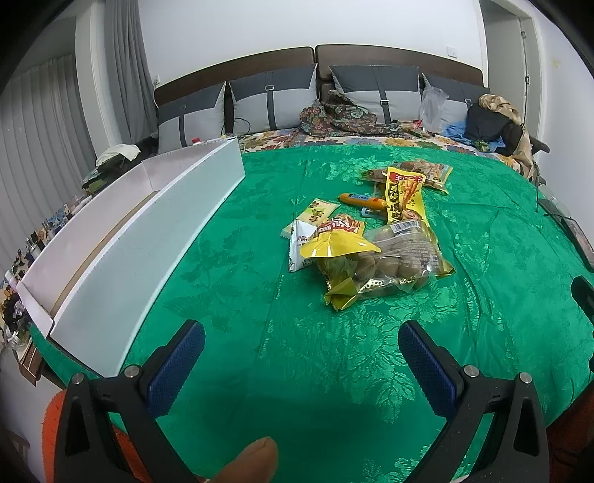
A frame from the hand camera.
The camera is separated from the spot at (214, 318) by 22 cm.
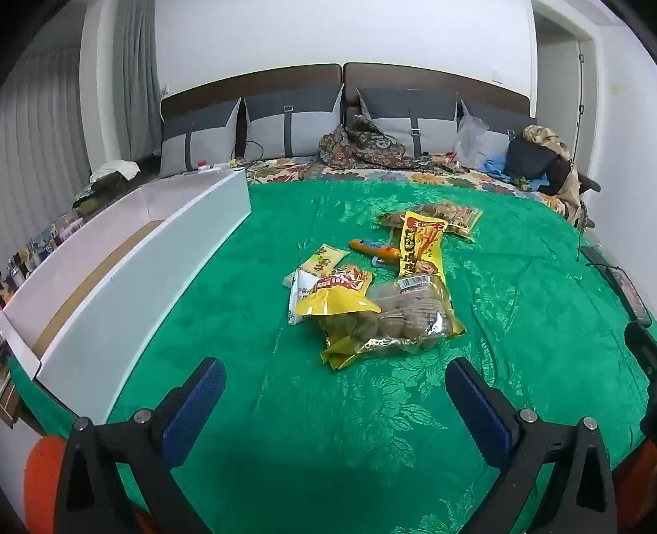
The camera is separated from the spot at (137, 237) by 48 cm.
